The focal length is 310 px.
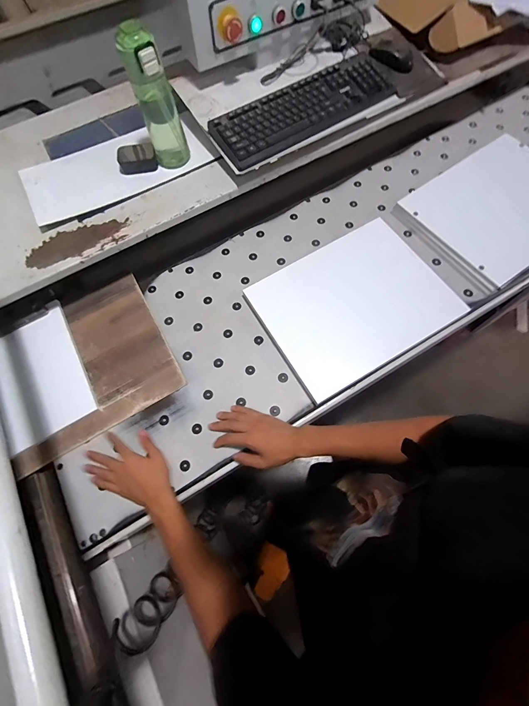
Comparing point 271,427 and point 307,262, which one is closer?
point 271,427

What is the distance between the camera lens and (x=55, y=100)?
0.99 m

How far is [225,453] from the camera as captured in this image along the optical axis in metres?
0.59

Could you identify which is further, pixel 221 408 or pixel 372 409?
pixel 372 409

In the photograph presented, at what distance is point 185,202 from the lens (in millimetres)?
662

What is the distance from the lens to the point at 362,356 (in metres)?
0.66

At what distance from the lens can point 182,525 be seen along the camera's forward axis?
0.50 metres

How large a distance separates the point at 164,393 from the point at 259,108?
64.3cm

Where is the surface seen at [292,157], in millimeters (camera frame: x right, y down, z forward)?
(62, -432, 679)

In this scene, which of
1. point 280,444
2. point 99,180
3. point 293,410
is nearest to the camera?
point 280,444

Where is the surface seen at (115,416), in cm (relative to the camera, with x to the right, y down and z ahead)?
(-30.1, 12.8, 62.1)

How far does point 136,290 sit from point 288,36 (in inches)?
26.36

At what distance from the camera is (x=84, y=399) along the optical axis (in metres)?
0.63

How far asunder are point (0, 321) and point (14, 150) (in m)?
0.41

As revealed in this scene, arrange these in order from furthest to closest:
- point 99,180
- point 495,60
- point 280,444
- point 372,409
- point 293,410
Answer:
point 372,409
point 495,60
point 99,180
point 293,410
point 280,444

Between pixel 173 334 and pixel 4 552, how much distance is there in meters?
0.45

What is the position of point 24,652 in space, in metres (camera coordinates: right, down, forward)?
(-0.221, 0.276, 0.283)

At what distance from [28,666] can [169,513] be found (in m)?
0.23

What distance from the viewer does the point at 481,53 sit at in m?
0.74

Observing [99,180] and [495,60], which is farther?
[495,60]

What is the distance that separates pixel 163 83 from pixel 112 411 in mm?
637

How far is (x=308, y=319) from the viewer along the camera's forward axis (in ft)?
2.28

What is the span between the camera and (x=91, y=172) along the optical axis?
0.68 m
